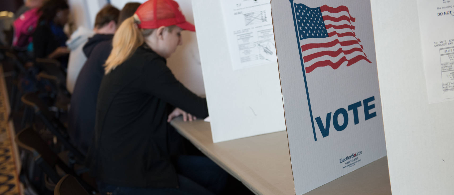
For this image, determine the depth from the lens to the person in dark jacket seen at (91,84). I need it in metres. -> 2.513 m
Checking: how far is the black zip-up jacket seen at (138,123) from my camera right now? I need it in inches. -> 74.9 in
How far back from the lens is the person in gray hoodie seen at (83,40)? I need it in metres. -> 3.280 m
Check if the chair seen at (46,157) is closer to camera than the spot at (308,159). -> Nope
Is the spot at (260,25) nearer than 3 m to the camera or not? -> Yep
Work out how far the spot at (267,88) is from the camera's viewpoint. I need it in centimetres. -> 171.6 cm
